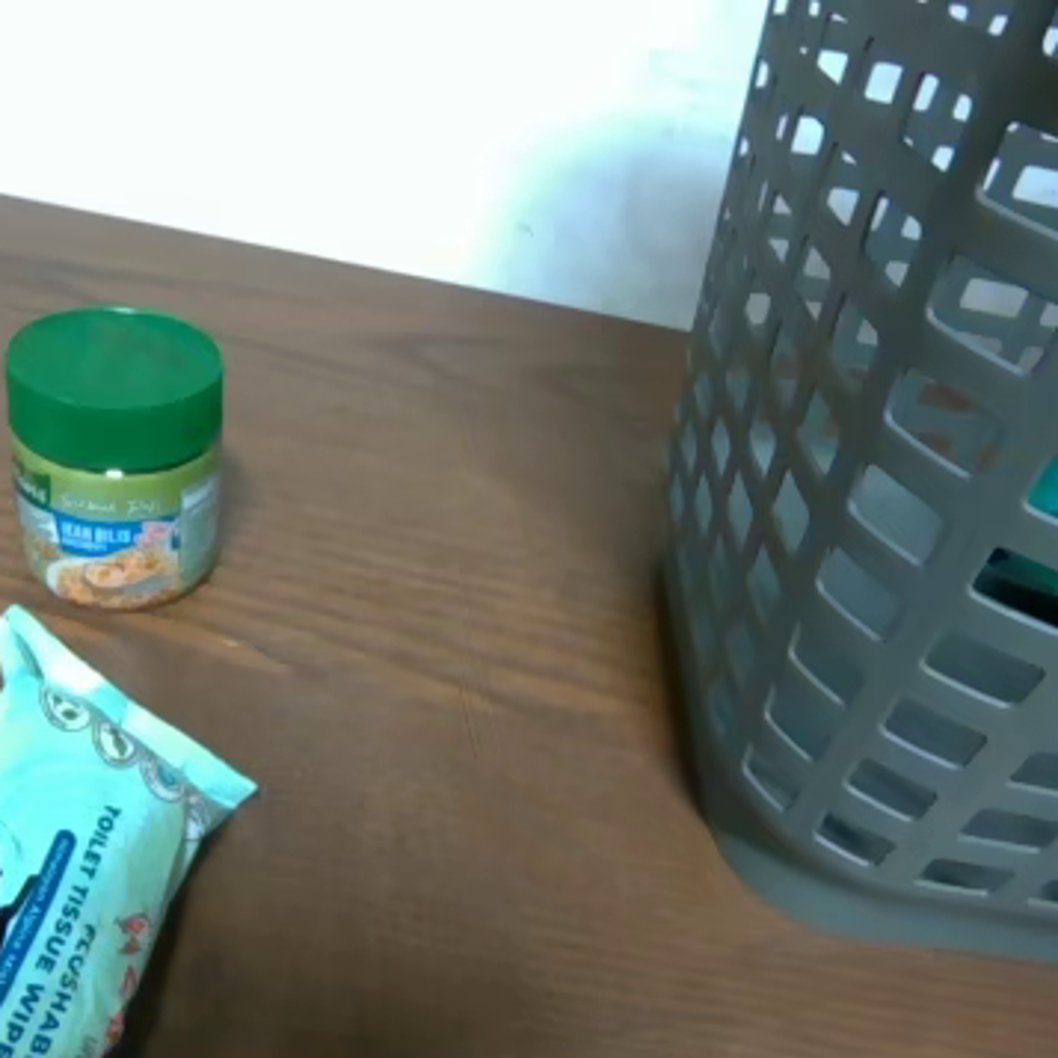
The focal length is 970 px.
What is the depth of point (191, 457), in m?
0.308
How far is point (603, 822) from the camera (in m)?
0.303
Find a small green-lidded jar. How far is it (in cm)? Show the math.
Location: (114, 368)
Edge pixels: (115, 309), (115, 609)
Apparent size = 609 − 309 = 300 px
Actual size ≈ 10.0 cm
Distance from the camera = focal length × actual size / apparent size = 970 × 10.0 / 300 = 32.3 cm
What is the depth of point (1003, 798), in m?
0.224
